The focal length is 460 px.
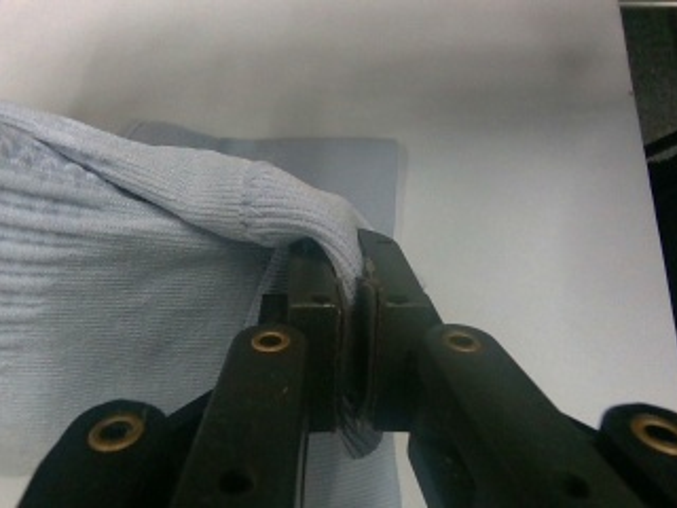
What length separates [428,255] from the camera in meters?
0.205

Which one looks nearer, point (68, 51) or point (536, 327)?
point (536, 327)

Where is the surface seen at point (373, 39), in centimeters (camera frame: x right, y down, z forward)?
(1.9, -11.8, 25.4)

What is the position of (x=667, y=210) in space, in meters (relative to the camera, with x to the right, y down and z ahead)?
(0.181, -0.024, 0.270)

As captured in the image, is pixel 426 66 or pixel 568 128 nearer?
pixel 568 128

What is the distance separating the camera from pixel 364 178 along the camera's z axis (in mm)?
219

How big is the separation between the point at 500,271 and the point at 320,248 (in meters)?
0.120

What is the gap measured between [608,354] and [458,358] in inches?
5.65

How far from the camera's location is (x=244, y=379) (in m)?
0.064

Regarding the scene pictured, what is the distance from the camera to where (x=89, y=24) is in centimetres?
28.2

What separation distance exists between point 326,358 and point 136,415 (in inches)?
1.32

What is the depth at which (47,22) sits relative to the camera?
11.32 inches

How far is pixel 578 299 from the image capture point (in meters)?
0.193

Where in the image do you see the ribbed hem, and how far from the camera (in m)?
(293, 208), 0.098 m

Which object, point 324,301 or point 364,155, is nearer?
point 324,301

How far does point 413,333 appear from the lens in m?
0.082

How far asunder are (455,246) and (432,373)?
141 mm

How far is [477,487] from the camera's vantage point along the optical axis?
57 millimetres
